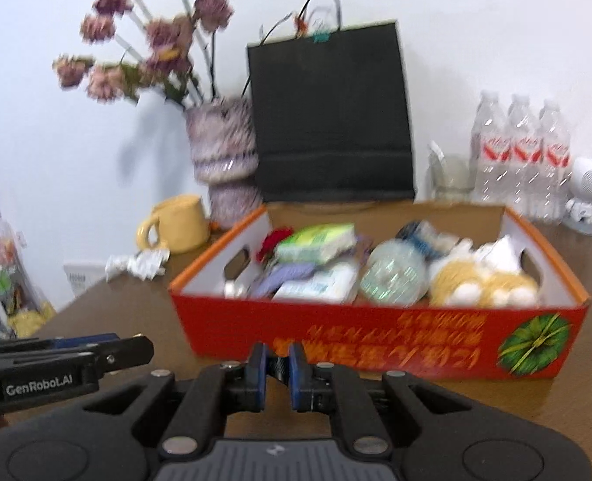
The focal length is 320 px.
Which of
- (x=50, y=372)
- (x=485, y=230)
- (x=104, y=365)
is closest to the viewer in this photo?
(x=50, y=372)

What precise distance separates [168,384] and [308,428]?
5.92 inches

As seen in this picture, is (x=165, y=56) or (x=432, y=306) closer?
(x=432, y=306)

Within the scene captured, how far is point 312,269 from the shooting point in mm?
292

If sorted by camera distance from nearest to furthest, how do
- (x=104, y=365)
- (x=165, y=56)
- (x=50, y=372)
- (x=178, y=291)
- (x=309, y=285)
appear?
(x=50, y=372), (x=104, y=365), (x=178, y=291), (x=309, y=285), (x=165, y=56)

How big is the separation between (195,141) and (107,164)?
1.414ft

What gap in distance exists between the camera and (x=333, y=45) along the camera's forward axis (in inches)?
17.00

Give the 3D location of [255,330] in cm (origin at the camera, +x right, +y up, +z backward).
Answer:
(-3.0, -6.6, -23.3)

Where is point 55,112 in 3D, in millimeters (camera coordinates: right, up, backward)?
(-767, 445, -780)

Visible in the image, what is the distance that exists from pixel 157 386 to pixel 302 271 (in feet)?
0.730

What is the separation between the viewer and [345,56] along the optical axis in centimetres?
43.0

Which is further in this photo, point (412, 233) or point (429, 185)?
point (429, 185)

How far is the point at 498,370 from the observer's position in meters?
0.192

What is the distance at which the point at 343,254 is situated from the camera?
0.324 meters

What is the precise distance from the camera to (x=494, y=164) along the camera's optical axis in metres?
0.461

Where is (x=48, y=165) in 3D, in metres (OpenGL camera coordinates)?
(-0.864, 0.295, -0.880)

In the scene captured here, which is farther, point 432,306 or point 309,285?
point 309,285

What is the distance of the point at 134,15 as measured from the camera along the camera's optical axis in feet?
1.908

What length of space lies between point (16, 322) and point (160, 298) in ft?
5.094

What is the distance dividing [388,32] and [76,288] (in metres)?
1.326

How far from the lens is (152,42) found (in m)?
0.389

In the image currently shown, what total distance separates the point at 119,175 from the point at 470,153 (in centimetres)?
84.7

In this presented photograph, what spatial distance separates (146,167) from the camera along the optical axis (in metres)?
0.754
